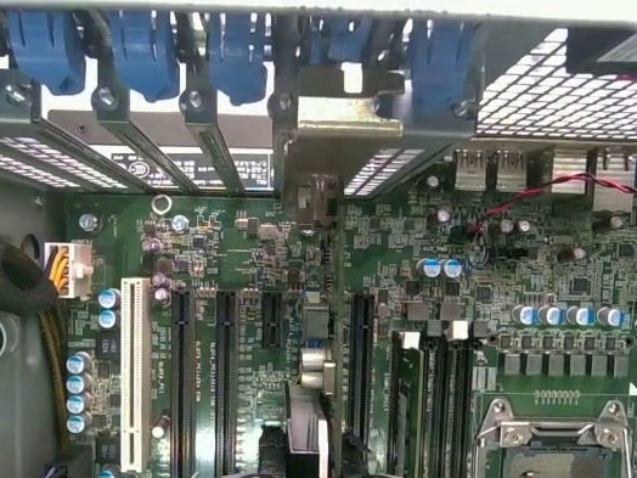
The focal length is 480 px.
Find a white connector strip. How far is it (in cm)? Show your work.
Position in the image: (136, 330)
Edge pixels: (135, 277), (135, 471)
Size in pixels = 471 - 277 = 194 px
True size ≈ 8.5 cm
Distance = focal length · true size / size in pixels = 480 · 8.5 / 194 = 21.0 cm
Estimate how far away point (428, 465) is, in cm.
22.4
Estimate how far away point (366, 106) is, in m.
0.109
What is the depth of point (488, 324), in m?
0.223
